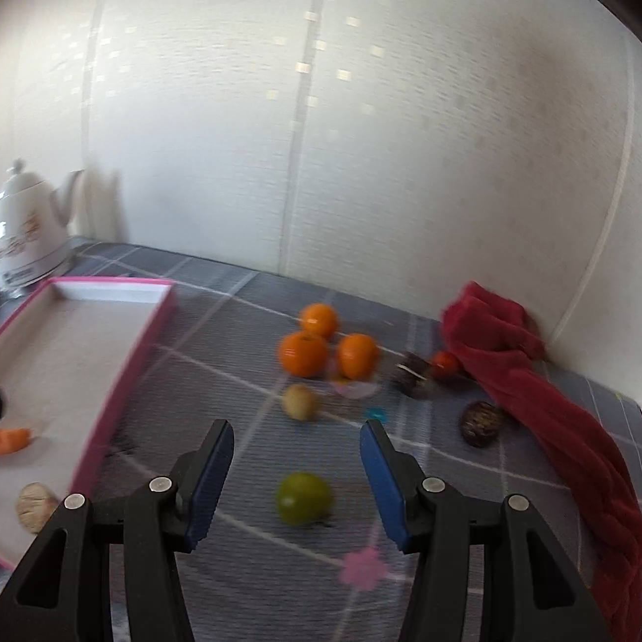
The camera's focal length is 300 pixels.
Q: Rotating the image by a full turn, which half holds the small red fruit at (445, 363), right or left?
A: Right.
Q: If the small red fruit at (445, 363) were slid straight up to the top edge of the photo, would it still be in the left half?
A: No.
